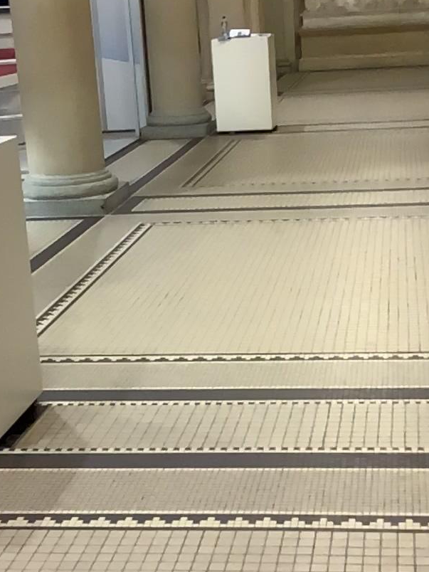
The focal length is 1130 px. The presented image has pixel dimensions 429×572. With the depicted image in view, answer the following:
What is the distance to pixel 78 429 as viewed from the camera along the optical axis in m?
3.98

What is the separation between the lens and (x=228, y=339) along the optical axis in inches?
189

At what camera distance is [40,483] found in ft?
11.7

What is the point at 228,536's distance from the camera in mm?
3152

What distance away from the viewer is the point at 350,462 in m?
3.58

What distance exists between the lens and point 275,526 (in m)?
3.19
